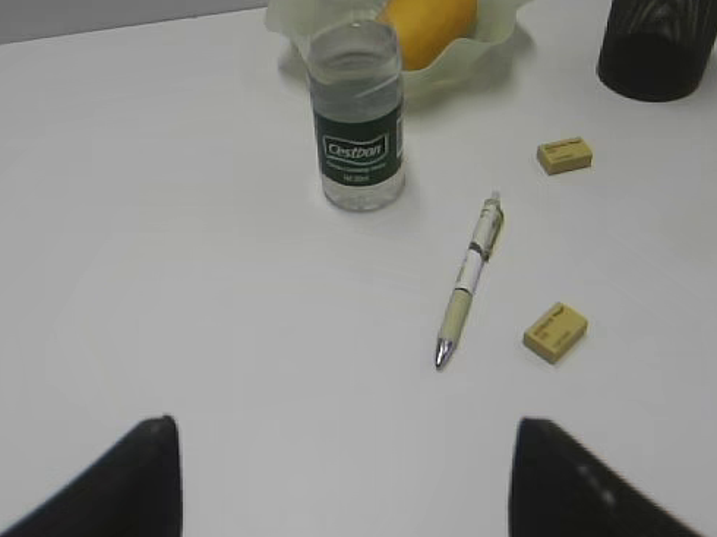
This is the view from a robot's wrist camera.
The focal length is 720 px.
**Question:** Suppose a haze effect is added that grows stronger toward the top of the picture; which of the eraser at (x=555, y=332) or the bottle at (x=353, y=54) looks hazier?
**Answer:** the bottle

**Question:** Placing cropped thumbnails of the bottle at (x=353, y=54) and the eraser side by side in their original left-to-right order, which would be at the right end, the eraser or the bottle at (x=353, y=54)?
**Answer:** the eraser

**Question:** Which direction, right or left, should a viewer glance to move from the bottle at (x=353, y=54) over to the eraser in this picture?
**Answer:** right

**Question:** If you convert top-origin pixel y to y-up coordinates using y' = height - y, which has the smaller y', the bottle at (x=353, y=54) or the eraser?
**Answer:** the eraser

